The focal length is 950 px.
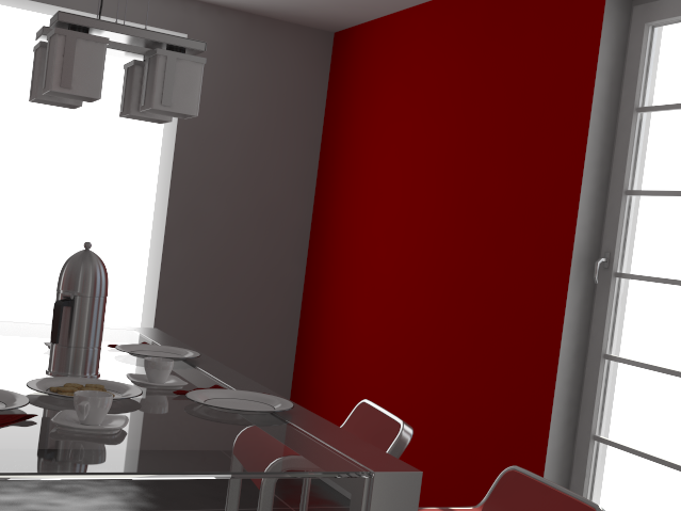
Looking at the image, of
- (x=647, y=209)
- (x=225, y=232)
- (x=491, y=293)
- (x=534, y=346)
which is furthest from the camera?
(x=225, y=232)

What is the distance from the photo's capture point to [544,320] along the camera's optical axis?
3.69 m

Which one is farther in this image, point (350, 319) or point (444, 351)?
point (350, 319)

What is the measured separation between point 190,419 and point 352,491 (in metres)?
0.36

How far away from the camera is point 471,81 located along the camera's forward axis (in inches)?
171

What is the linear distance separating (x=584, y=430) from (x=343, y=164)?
8.01 feet

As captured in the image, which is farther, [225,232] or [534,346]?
[225,232]

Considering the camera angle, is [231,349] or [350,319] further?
[231,349]

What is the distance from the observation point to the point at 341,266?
5.38 metres

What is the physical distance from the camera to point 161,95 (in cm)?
195

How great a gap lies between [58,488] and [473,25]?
9.69ft

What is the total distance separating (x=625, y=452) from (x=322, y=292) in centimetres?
252

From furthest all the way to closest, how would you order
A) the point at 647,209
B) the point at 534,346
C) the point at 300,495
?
the point at 300,495
the point at 534,346
the point at 647,209

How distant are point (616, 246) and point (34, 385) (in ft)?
7.81

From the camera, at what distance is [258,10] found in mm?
5474

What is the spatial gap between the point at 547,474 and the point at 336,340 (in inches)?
77.3

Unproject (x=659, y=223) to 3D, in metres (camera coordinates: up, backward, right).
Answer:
(0.11, -3.36, 1.14)

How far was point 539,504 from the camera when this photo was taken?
2167 mm

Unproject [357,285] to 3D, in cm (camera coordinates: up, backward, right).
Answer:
(-16, -518, 9)

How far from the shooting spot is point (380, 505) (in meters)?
1.49

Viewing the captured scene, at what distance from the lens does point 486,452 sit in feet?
12.9

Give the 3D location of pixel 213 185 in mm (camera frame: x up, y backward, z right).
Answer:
(410, -5549, -739)

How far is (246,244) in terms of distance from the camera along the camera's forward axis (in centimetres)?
566
